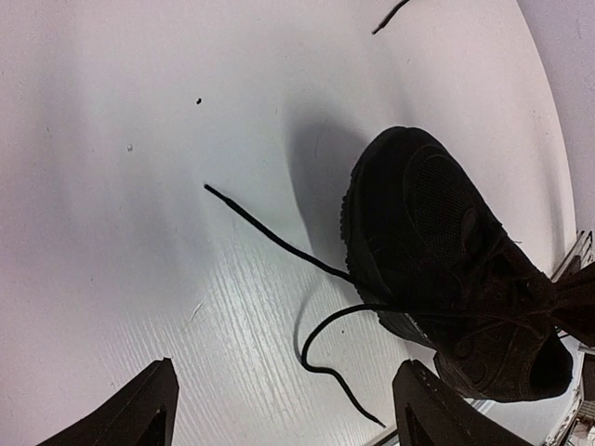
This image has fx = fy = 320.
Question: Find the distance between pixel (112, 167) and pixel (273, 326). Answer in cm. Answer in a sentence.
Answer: The real-world distance between pixel (112, 167) and pixel (273, 326) is approximately 16.0 cm.

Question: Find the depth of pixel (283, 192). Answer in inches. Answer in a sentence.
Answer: Pixel (283, 192) appears at a camera distance of 9.1 in.

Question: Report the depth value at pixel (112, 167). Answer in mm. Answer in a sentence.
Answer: The distance from the camera to pixel (112, 167) is 184 mm.

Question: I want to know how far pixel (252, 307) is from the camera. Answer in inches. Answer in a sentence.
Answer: The depth of pixel (252, 307) is 8.7 in.

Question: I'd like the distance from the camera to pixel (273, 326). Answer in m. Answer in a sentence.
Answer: The range from the camera to pixel (273, 326) is 0.226 m.

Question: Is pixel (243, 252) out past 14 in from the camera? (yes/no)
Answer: No

